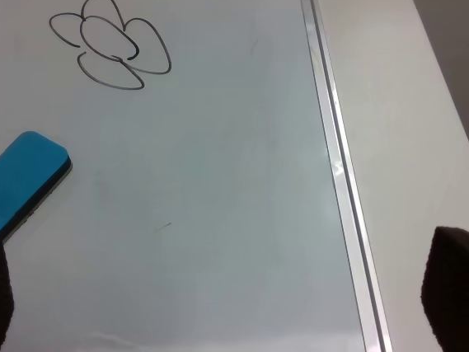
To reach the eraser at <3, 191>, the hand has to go left.
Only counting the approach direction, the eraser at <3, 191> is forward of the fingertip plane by 269 mm.
